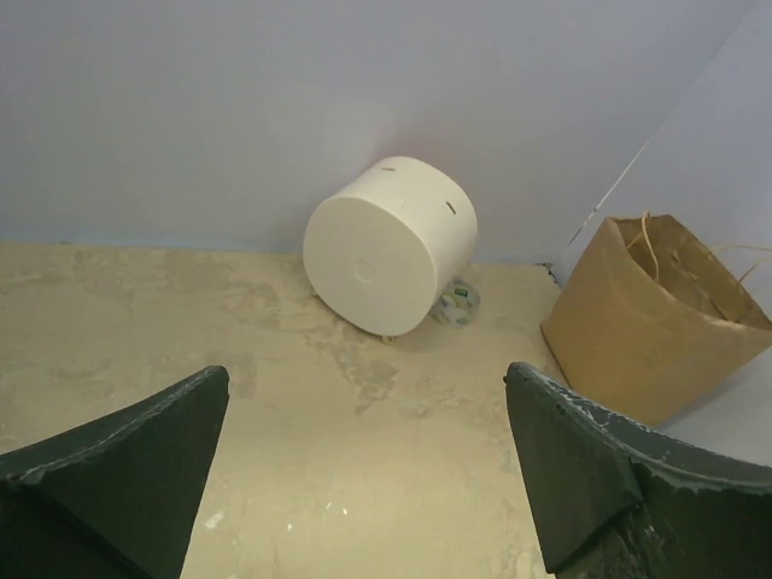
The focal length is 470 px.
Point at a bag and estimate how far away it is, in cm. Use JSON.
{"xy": [653, 322], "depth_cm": 68.3}
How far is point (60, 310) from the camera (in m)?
0.65
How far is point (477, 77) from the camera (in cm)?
74.2
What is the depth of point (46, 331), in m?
0.62
